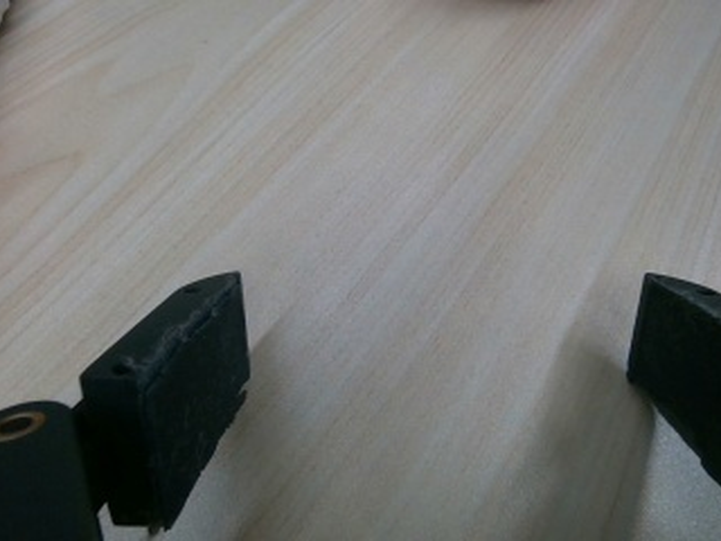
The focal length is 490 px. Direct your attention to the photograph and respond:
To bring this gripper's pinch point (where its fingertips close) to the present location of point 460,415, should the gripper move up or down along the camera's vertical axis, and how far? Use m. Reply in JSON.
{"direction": "down", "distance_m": 0.023}

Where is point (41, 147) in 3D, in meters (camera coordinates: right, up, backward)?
(-0.087, 0.034, -0.138)

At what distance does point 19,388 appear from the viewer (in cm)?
10.6

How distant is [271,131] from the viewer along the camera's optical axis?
0.14 meters

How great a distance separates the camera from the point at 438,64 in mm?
146

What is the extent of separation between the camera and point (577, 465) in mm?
92

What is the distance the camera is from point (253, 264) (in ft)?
0.38

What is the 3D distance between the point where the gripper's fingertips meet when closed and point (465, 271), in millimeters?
9

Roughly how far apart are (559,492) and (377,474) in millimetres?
35

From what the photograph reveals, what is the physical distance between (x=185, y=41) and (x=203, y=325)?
0.392 ft

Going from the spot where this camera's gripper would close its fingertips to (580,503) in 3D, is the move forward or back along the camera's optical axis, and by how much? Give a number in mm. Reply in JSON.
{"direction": "back", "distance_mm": 23}

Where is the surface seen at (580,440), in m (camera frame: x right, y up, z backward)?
(0.044, -0.034, -0.094)

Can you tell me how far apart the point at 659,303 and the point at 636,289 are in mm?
32

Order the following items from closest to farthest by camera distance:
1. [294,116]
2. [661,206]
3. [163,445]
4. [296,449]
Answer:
1. [163,445]
2. [296,449]
3. [661,206]
4. [294,116]

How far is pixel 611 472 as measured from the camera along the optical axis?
91 mm

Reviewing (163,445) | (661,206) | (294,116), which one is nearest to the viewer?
(163,445)

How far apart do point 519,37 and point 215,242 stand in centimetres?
11.3

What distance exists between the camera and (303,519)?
91mm

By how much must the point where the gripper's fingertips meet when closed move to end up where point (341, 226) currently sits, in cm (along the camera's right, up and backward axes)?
(-2.3, 1.7, -0.9)

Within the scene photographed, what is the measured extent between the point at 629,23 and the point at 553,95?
0.04m

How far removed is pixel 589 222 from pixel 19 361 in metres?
0.13

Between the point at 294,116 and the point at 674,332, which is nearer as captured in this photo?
the point at 674,332

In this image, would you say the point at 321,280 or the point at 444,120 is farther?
the point at 444,120

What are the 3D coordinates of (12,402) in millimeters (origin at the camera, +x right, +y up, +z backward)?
(-72, -27, -105)

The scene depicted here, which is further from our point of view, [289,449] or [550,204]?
[550,204]

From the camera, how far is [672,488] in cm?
8.9

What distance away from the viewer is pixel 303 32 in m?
0.16
